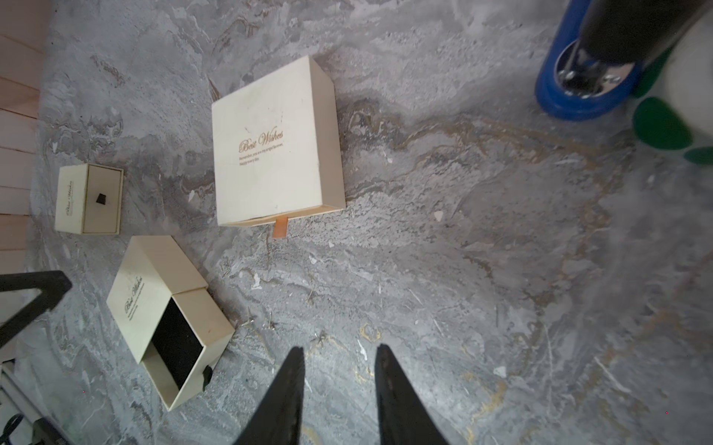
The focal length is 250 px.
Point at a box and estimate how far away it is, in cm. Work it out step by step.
Location: (176, 329)
Edge pixels: (127, 249), (207, 381)
Apparent size = √((207 - 127)² + (381 - 249)²) = 154 px
Actual size ≈ 14.3 cm
Distance from the camera = focal length · actual size / apparent size = 250 · 14.3 / 154 = 23.2 cm
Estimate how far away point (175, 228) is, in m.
0.274
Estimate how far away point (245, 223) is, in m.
0.195
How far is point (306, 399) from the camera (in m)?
0.192
